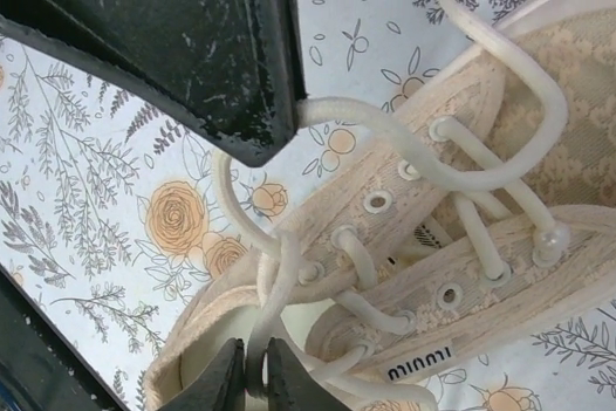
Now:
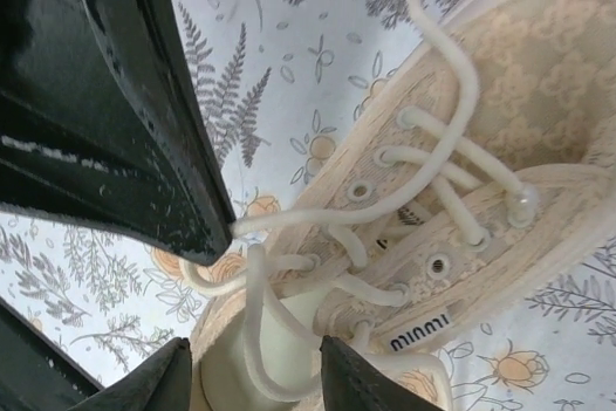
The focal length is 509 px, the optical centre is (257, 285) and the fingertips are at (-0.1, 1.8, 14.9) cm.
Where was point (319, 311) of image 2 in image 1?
[315, 327]
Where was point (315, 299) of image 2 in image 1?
[313, 312]
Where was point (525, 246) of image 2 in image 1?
[544, 287]
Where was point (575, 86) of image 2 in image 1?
out of view
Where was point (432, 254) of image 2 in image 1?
[446, 283]
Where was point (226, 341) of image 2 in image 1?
[209, 339]
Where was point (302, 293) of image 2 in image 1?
[301, 303]
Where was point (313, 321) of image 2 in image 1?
[307, 337]
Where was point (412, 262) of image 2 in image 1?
[424, 289]
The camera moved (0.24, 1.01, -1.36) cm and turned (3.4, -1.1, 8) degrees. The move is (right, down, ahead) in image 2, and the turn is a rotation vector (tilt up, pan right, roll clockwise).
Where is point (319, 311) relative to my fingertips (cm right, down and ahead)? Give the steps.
In image 1: (315, 327)
Lens distortion: small
With the camera's turn undone = (315, 327) rotated by (-3.4, 1.1, -8) degrees = (333, 348)
Shift in y = 348 - 311 = 37 px
Pixels from centre = 348 - 285 = 63 px
Depth = (focal length × move down - pixels from centre × move ahead) / shift = (509 × 1.01 - 63 × (-1.36)) / 37 = (514.09 - (-85.68)) / 37 = 599.77 / 37 = 16.2 cm
Right of the camera = (x - centre x) × depth / focal length = (319 - 257) × 16.2 / 509 = 2.0 cm
Down from the camera = (y - centre y) × depth / focal length = (311 - 285) × 16.2 / 509 = 0.8 cm
From the fingertips = (right, down, depth) - fingertips = (2.0, 0.8, 16.2) - (-0.1, 1.8, 14.9) = (2.1, -1.0, 1.3) cm
Between the fingers? no
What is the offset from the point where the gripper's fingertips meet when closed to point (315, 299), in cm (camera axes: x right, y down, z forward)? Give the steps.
In image 1: (313, 312)
Lens distortion: small
With the camera's turn undone = (313, 312) rotated by (-3.4, 1.1, -8) degrees = (329, 334)
Shift in y = 334 - 299 = 35 px
Pixels from centre = 334 - 285 = 49 px
Depth = (focal length × move down - pixels from centre × move ahead) / shift = (509 × 1.01 - 49 × (-1.36)) / 35 = (514.09 - (-66.64)) / 35 = 580.73 / 35 = 16.6 cm
Right of the camera = (x - centre x) × depth / focal length = (315 - 257) × 16.6 / 509 = 1.9 cm
Down from the camera = (y - centre y) × depth / focal length = (299 - 285) × 16.6 / 509 = 0.5 cm
From the fingertips = (right, down, depth) - fingertips = (1.9, 0.5, 16.6) - (-0.1, 1.8, 14.9) = (2.0, -1.3, 1.7) cm
Between the fingers? no
